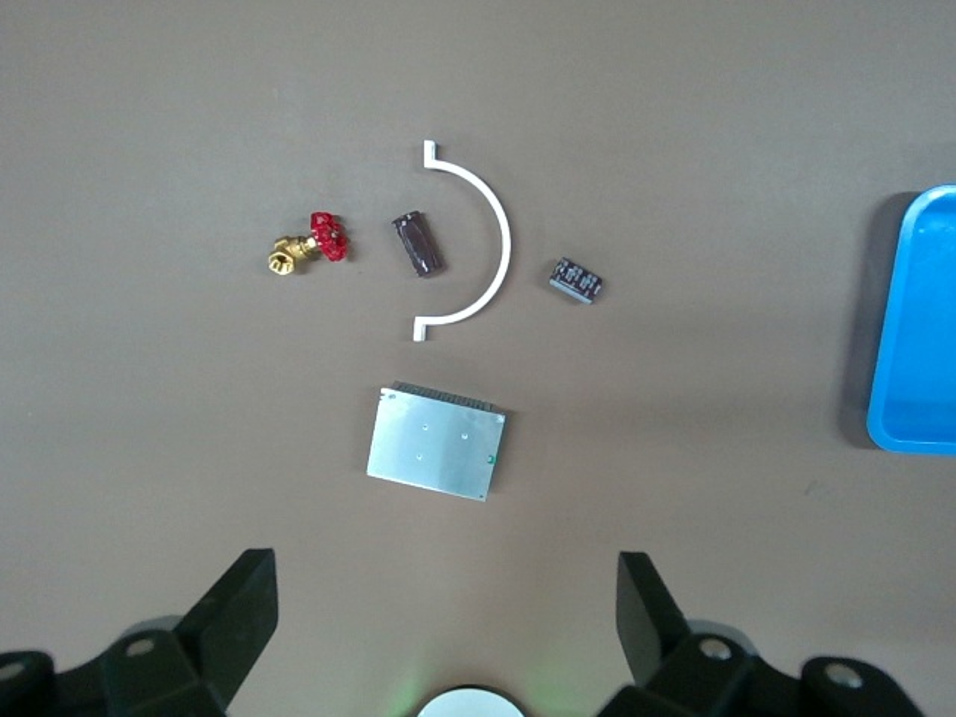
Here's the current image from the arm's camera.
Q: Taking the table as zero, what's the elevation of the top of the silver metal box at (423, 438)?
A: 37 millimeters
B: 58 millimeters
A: A
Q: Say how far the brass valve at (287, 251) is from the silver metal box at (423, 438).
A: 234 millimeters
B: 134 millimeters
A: A
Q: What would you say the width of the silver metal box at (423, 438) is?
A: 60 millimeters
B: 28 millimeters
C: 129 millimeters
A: C
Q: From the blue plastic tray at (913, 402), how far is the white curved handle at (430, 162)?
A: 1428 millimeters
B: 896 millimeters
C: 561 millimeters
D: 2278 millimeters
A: C
